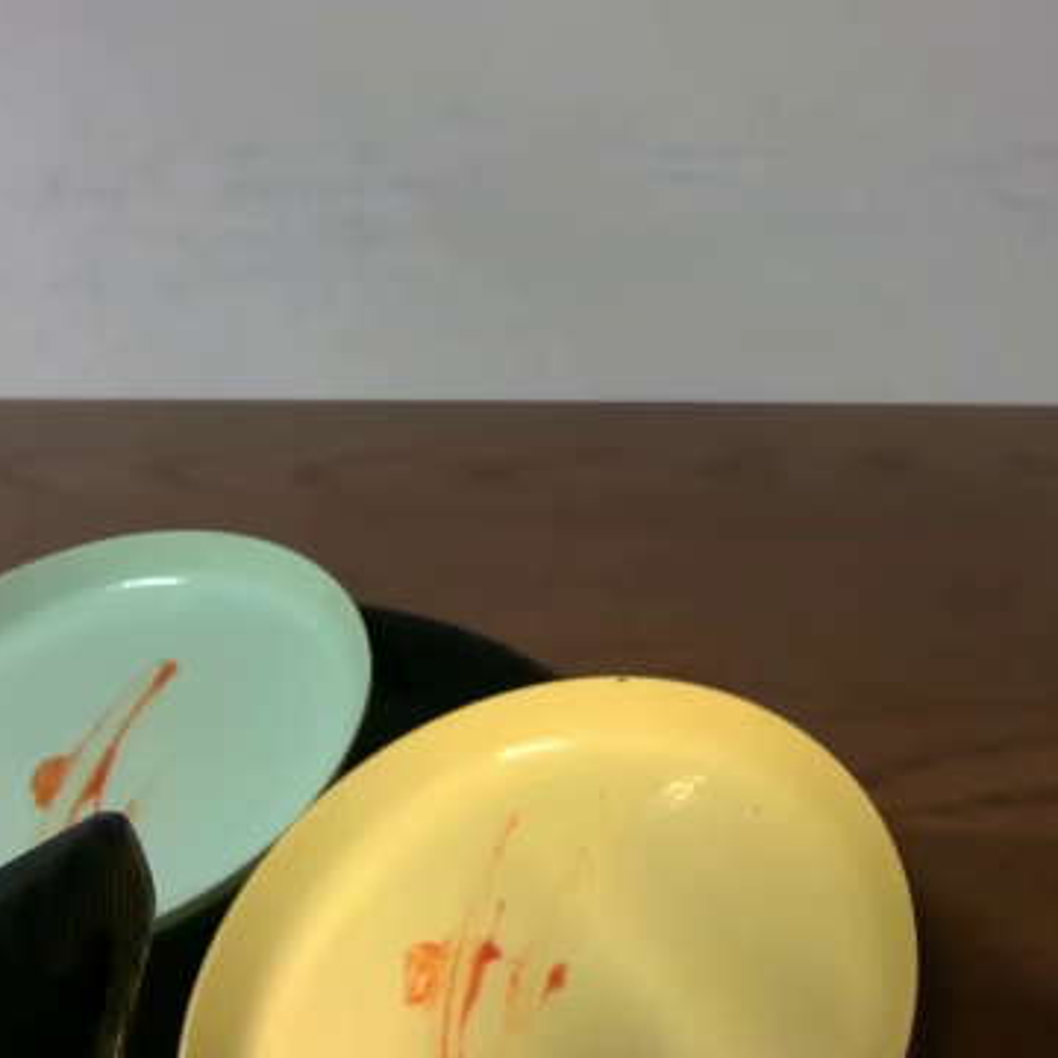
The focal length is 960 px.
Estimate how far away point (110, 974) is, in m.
0.088
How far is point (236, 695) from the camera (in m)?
0.370
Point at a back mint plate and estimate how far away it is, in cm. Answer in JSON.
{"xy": [72, 736], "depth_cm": 35.4}
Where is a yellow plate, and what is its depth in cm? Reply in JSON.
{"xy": [601, 886], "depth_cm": 26.9}
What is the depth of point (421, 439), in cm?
63.0
